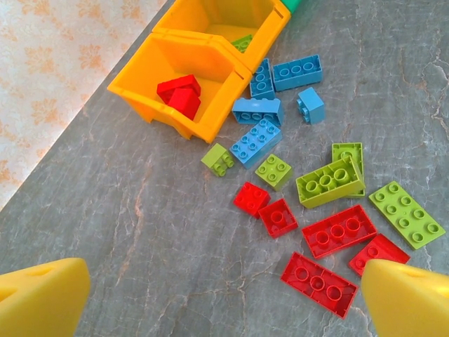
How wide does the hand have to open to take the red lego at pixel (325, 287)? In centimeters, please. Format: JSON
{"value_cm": 3.1}
